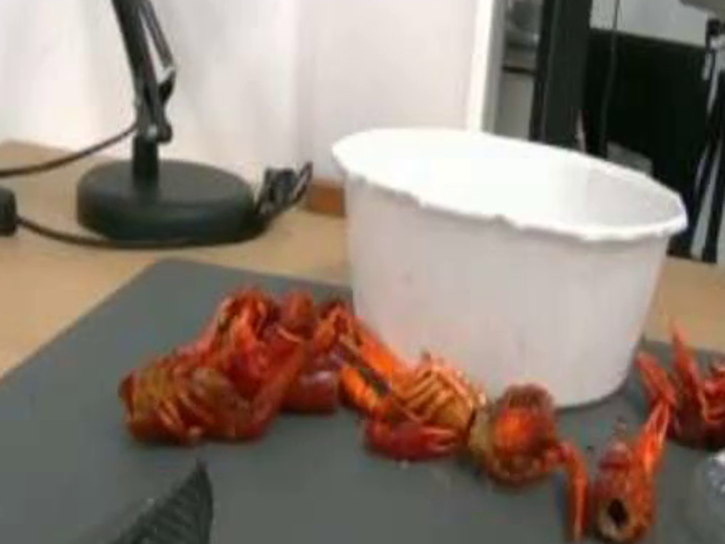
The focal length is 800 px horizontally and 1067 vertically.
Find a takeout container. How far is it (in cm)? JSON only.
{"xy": [505, 255], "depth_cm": 42.7}
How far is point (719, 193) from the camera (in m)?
2.253
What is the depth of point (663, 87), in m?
2.535
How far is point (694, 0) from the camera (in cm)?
150.1
